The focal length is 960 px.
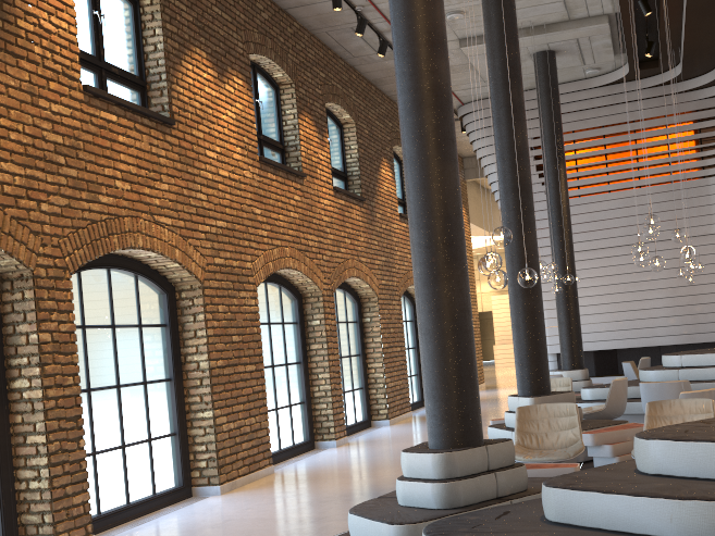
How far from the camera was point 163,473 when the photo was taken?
9.69 m

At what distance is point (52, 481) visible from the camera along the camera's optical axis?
737 cm

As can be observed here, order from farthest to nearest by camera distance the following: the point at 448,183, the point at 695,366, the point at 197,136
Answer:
the point at 695,366 → the point at 197,136 → the point at 448,183

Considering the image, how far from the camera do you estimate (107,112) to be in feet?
28.9

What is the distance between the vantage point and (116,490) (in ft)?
29.0

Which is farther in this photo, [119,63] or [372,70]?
[372,70]

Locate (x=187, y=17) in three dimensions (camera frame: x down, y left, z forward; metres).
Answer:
(-2.68, 1.82, 10.58)

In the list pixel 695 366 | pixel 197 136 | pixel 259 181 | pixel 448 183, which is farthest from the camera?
pixel 695 366

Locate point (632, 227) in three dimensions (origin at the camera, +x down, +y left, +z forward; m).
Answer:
(-0.77, -5.26, 18.22)

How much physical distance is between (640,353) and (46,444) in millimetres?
14174

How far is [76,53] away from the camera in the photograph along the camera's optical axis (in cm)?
845

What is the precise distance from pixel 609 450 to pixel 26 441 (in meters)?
5.35

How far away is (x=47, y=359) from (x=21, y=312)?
41cm

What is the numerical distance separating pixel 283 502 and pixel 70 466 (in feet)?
7.44

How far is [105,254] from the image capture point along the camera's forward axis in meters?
8.46

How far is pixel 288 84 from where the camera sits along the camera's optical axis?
1365cm

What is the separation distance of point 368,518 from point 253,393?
527 centimetres

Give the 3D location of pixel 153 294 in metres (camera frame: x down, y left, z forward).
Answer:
(0.27, 2.08, 9.94)

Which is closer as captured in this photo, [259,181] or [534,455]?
[534,455]

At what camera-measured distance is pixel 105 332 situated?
8.99m

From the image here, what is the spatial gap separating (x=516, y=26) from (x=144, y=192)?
4.59m

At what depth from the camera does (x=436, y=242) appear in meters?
6.36

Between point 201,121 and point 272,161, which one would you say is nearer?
point 201,121
